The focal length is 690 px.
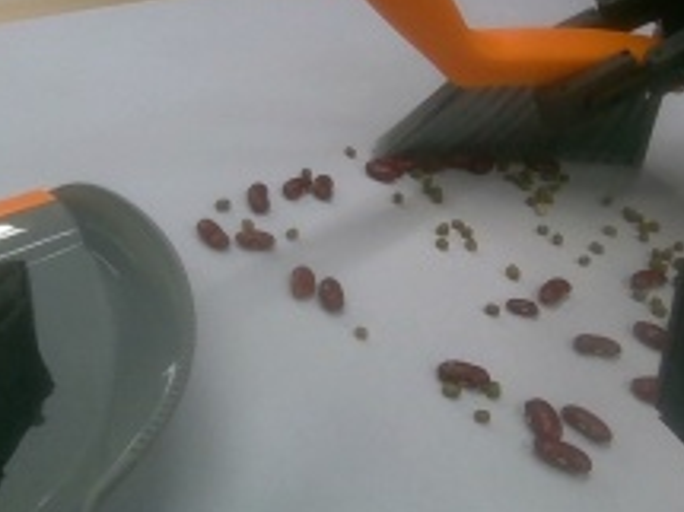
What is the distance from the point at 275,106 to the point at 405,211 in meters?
0.103

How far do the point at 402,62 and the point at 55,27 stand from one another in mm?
209

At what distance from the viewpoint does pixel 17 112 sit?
30.7 cm

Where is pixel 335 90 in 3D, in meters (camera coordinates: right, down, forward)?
(-0.004, -0.092, 0.384)

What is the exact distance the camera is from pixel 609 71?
284mm

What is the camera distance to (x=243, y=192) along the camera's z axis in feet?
0.941

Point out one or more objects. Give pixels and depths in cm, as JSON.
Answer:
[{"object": "scattered beans", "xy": [526, 310], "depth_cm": 25.5}]

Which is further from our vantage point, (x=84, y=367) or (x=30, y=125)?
(x=30, y=125)

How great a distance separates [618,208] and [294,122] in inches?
6.21

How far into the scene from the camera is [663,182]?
1.182 ft

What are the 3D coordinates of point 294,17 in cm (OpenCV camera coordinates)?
(-3.3, -16.3, 46.7)

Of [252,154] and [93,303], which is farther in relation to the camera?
[252,154]

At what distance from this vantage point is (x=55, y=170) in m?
0.276

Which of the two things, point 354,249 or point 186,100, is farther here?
point 186,100

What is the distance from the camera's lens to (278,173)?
304 mm

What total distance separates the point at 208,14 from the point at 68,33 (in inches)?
3.84

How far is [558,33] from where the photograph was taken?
288 mm

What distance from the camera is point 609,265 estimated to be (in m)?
0.290
